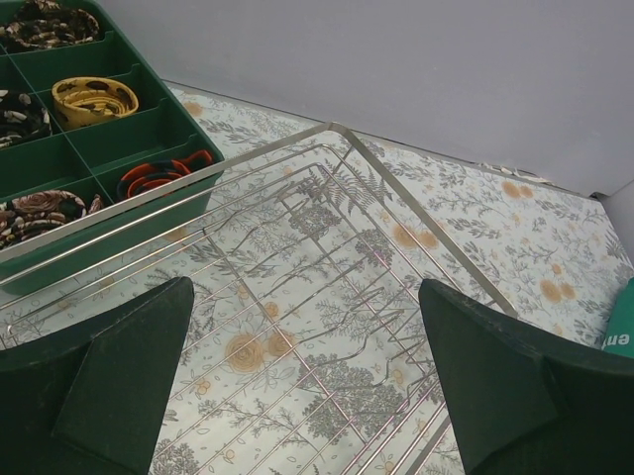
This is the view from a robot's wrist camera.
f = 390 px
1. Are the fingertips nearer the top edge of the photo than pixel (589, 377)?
yes
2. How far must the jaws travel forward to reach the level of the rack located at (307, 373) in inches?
2.9 inches
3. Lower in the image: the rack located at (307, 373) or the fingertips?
the rack located at (307, 373)
